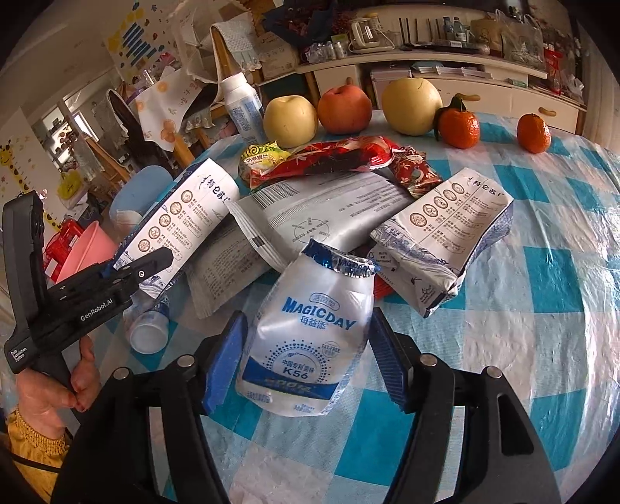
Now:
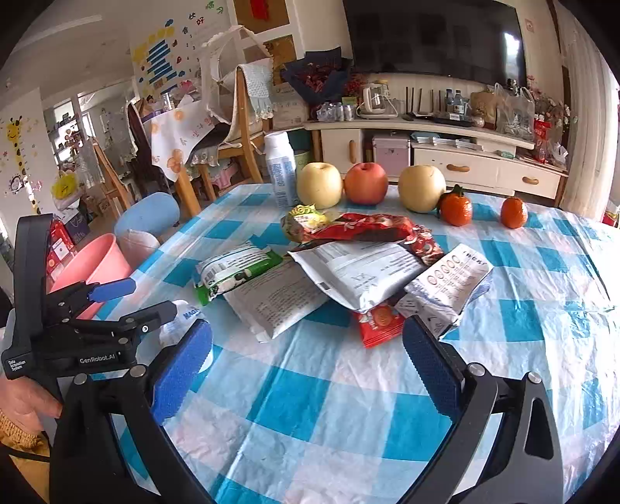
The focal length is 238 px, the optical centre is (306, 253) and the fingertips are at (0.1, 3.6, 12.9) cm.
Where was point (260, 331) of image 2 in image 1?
[204, 304]
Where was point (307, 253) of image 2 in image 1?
[246, 199]
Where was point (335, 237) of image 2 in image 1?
[285, 174]
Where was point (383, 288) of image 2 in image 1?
[338, 236]
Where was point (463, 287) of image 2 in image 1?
[469, 229]
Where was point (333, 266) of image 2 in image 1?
[270, 212]
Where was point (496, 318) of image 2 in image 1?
[520, 275]
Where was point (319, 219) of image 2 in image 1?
[278, 157]
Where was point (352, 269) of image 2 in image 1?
[297, 214]
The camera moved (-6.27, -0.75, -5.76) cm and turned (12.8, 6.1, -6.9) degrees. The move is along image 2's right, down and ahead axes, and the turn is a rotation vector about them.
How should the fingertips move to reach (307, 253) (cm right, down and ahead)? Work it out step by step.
In image 1: (246, 199)
Lens distortion: small
Without the rotation = (246, 199) rotated by (-12.8, -6.1, 6.9) degrees = (224, 244)
Shift in x = 224 - 307 = -83 px
Pixels from centre = 224 - 306 = -82 px
Depth = (focal length * move right - pixels from centre * move ahead) / shift = (238 * (-6.27) - (-82) * (-5.76)) / (-83) = (-1492.26 - 472.32) / (-83) = -1964.58 / (-83) = 23.7 cm
Right of the camera = (x - centre x) * depth / focal length = (307 - 306) * 23.7 / 238 = 0.1 cm
Down from the camera = (y - centre y) * depth / focal length = (253 - 253) * 23.7 / 238 = 0.0 cm
From the fingertips = (right, down, depth) - fingertips = (0.1, 0.0, 23.7) - (0.1, 3.6, 12.9) = (0.0, -3.6, 10.8) cm
Is that point where the fingertips would close? no
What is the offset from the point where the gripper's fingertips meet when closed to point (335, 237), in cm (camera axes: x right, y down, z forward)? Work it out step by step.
In image 1: (285, 174)
Lens distortion: small
Without the rotation = (285, 174) rotated by (-12.8, -6.1, 6.9) degrees = (267, 226)
Shift in x = 267 - 335 = -68 px
Pixels from centre = 267 - 306 = -39 px
Depth = (focal length * move right - pixels from centre * move ahead) / shift = (238 * (-6.27) - (-39) * (-5.76)) / (-68) = (-1492.26 - 224.64) / (-68) = -1716.9 / (-68) = 25.2 cm
Right of the camera = (x - centre x) * depth / focal length = (335 - 306) * 25.2 / 238 = 3.1 cm
Down from the camera = (y - centre y) * depth / focal length = (237 - 253) * 25.2 / 238 = -1.7 cm
From the fingertips = (right, down, depth) - fingertips = (3.1, -1.7, 25.2) - (0.1, 3.6, 12.9) = (3.0, -5.3, 12.3) cm
Is that point where the fingertips would close? no
